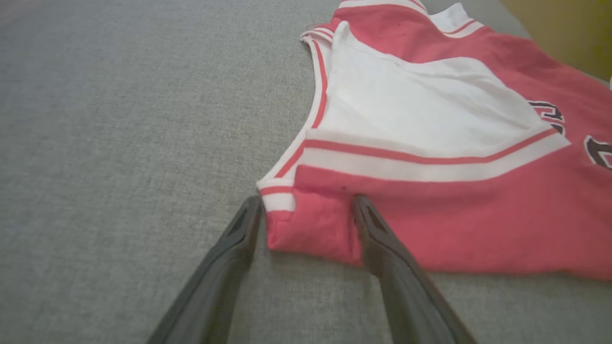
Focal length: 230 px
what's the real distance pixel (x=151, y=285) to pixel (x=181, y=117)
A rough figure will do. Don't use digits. three inches
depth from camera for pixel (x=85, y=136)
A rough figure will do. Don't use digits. four inches
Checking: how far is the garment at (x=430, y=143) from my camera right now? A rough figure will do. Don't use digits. five inches
